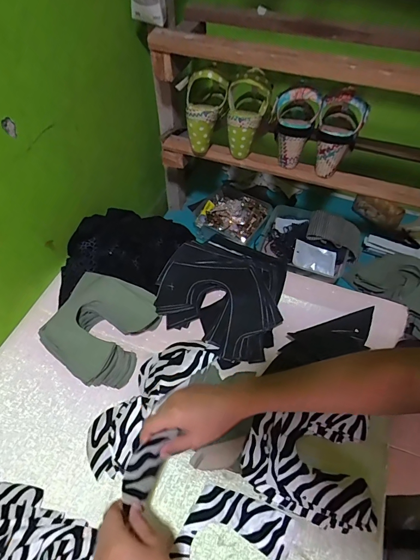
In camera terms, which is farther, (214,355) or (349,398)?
(214,355)

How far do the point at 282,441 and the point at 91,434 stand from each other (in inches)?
10.61

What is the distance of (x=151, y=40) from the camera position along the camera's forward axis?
600 millimetres

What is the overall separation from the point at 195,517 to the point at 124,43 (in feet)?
2.595

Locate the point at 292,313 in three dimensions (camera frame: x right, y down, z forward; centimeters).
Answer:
(14.5, 5.8, 60.8)

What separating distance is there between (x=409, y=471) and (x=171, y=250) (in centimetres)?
118.1

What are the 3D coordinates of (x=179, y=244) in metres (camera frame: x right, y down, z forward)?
(-0.058, -0.068, 0.658)

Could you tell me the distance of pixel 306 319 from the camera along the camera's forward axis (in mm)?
603

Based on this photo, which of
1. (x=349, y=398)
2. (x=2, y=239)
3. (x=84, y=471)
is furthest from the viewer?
(x=2, y=239)

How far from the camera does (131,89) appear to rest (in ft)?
2.388

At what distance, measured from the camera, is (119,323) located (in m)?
0.580

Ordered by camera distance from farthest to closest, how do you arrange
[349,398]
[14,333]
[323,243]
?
[323,243], [14,333], [349,398]

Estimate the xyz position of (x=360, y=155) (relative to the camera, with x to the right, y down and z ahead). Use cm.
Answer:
(35.7, -29.6, 81.9)

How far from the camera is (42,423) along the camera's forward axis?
501mm

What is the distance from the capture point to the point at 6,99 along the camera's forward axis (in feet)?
1.463

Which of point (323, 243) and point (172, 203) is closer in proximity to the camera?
point (323, 243)

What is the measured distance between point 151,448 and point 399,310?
477 mm

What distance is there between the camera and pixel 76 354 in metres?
0.532

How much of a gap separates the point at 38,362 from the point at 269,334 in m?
0.382

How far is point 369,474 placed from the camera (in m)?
0.467

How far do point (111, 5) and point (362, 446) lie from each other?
2.590 feet

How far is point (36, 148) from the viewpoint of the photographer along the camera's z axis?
51.9 cm

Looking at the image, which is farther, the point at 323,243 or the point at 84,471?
the point at 323,243
